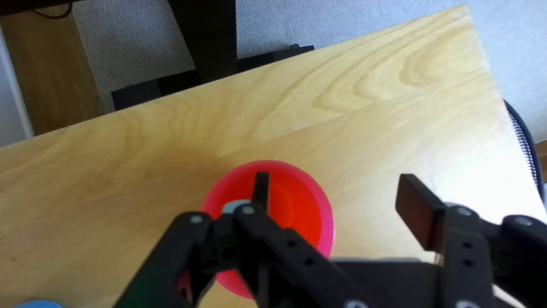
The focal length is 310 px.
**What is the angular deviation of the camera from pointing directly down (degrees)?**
6

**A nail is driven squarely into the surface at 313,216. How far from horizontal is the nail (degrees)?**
76

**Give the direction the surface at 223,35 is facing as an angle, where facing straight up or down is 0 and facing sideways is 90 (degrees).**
88

